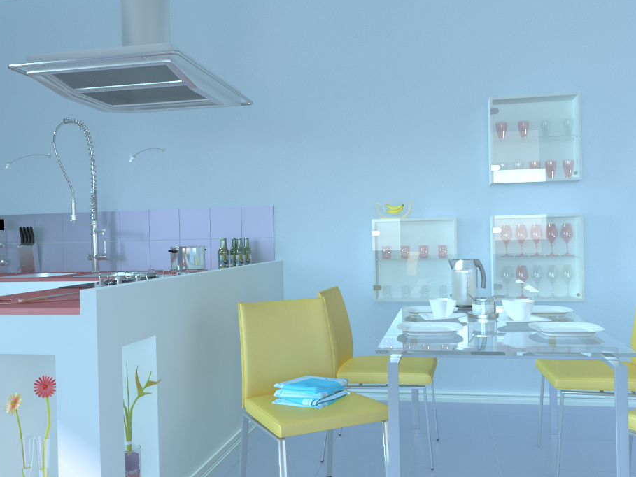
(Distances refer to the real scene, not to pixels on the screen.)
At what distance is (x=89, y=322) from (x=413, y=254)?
198 centimetres

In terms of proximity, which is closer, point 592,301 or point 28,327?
point 28,327

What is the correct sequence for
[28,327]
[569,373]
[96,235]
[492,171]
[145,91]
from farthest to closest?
[96,235] > [492,171] > [145,91] > [569,373] > [28,327]

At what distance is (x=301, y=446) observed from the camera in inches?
109

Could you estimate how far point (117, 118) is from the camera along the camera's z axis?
3838 millimetres

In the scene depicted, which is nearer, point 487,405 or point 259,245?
point 487,405

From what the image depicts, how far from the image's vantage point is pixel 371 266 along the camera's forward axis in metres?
3.52

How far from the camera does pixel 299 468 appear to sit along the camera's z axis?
250 cm

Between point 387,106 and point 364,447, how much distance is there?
185cm

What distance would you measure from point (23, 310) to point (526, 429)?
226 cm

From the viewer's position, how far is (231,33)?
12.1ft

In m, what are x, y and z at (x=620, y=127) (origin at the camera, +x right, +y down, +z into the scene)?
(1.59, -0.58, 3.25)

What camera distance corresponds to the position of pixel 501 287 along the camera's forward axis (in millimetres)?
3219

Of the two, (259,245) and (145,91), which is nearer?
(145,91)

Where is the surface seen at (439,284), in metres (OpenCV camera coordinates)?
(0.65, 0.24, 3.29)

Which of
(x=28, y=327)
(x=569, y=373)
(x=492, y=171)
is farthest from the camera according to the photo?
(x=492, y=171)

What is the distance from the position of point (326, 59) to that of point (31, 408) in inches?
95.8

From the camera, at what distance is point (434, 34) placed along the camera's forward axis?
11.3 feet

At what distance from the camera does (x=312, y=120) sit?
3588 mm

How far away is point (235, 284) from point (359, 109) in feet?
4.37

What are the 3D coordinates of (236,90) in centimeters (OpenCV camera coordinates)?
(-37, -67, 281)

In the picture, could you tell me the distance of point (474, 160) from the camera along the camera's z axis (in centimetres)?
340

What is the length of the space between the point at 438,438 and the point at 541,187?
146cm
